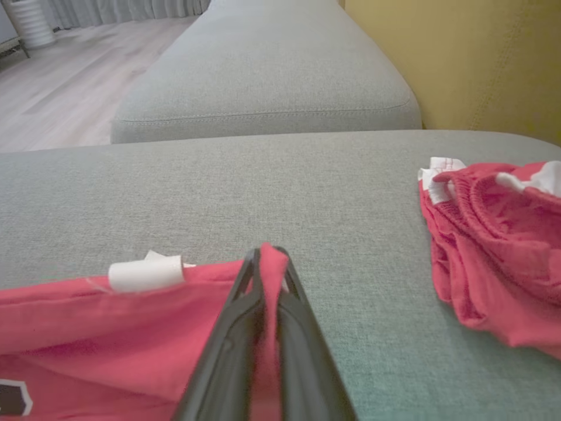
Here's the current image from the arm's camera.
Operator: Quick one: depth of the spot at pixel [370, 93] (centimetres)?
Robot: about 48.8 centimetres
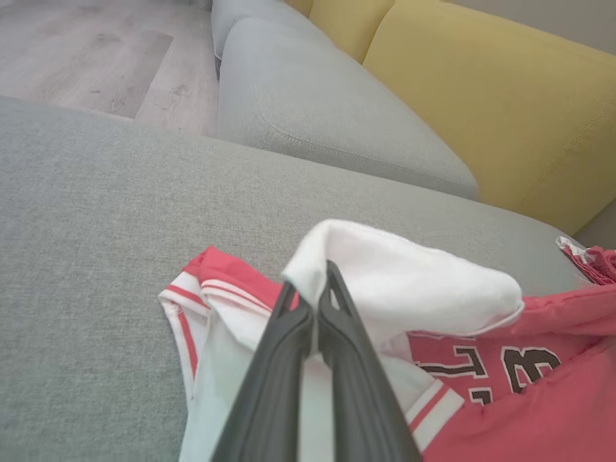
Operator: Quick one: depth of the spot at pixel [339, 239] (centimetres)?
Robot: about 11.5 centimetres
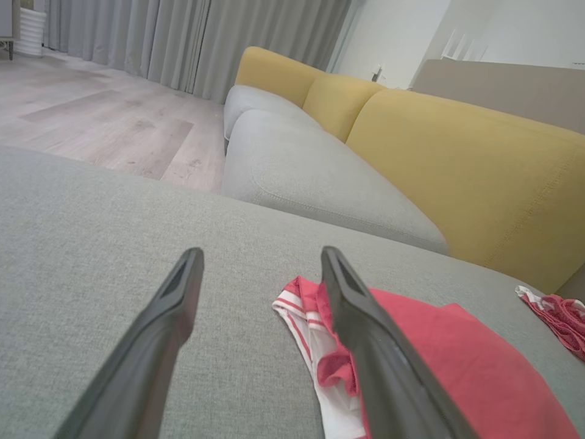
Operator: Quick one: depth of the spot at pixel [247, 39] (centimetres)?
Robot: about 323.7 centimetres
